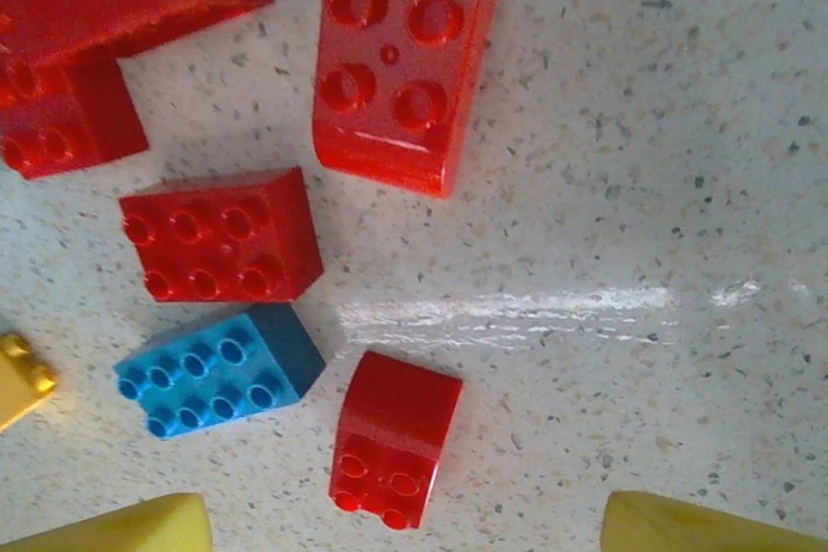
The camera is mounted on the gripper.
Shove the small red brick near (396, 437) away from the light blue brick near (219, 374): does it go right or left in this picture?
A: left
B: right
B
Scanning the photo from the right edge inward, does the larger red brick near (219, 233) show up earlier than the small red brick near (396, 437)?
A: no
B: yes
A
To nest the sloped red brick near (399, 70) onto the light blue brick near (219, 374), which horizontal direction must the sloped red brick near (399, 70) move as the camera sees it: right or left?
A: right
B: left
B
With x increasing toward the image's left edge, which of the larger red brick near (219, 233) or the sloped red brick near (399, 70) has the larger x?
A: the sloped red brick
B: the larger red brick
B
